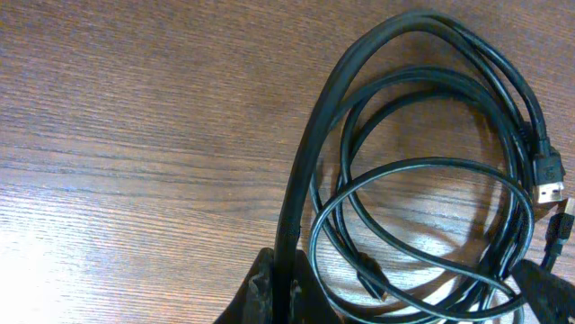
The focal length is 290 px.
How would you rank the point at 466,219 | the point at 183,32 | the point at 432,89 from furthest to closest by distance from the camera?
the point at 466,219
the point at 432,89
the point at 183,32

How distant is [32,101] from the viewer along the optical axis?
152 millimetres

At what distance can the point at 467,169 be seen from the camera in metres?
0.18

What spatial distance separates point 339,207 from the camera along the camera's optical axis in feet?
0.58

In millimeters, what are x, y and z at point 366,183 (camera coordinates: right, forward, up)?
(44, 167, -12)

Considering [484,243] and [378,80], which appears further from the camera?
[484,243]

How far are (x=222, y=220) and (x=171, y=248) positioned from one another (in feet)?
0.12

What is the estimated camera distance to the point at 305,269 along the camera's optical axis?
78mm

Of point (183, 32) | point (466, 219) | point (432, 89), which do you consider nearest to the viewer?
point (183, 32)

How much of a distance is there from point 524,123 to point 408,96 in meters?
0.08

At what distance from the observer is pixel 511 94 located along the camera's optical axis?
7.24 inches

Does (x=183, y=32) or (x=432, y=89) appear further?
(x=432, y=89)

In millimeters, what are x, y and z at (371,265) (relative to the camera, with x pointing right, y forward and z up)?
(55, 193, -68)

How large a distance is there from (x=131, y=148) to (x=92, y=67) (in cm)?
4.6

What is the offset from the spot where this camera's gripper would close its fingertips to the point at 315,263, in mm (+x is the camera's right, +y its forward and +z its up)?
(18, 90, -30)

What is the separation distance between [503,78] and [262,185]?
164 millimetres

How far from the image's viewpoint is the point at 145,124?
6.32 inches

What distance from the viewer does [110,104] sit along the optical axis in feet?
0.51

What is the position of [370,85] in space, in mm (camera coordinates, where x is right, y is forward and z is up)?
(47, 166, 44)

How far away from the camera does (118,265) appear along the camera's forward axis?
17.3cm

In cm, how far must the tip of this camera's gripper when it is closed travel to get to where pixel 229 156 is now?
9.0

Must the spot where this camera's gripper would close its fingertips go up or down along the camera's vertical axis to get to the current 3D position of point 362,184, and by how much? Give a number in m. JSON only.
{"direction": "up", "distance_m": 0.021}

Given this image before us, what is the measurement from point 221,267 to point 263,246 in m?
0.03

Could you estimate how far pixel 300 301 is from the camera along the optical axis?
63mm

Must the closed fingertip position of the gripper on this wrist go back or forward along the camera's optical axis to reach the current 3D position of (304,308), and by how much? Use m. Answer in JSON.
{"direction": "back", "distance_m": 0.035}

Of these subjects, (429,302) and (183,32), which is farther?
(429,302)

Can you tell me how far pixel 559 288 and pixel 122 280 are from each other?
0.22 m
